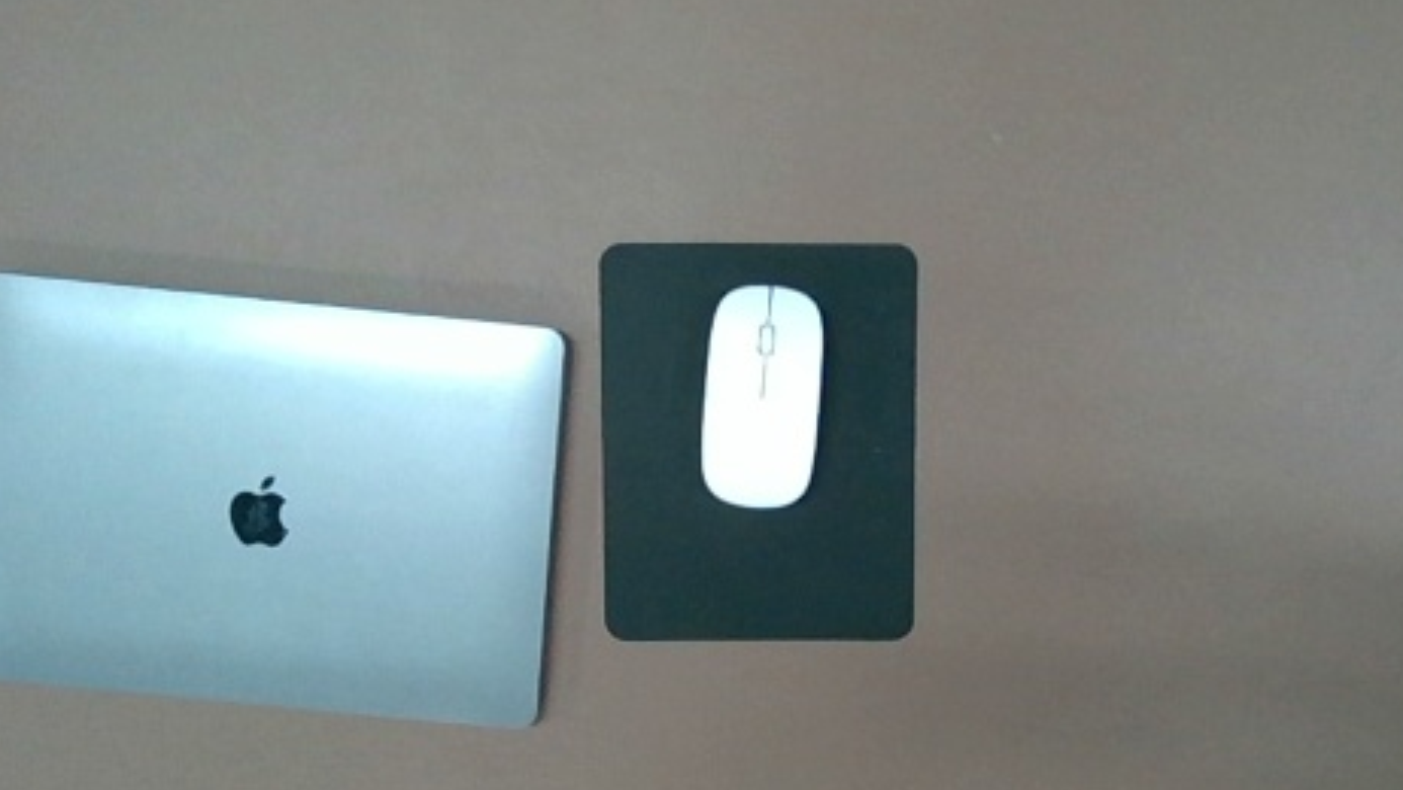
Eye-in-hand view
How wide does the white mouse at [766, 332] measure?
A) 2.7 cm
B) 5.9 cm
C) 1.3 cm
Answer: B
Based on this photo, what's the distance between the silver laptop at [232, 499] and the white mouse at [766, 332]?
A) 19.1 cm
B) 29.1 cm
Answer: B
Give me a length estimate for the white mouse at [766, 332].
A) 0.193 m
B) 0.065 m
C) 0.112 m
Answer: C
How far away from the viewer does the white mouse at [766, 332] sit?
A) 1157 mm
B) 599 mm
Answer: B
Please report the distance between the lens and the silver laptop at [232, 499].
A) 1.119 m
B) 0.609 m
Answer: B
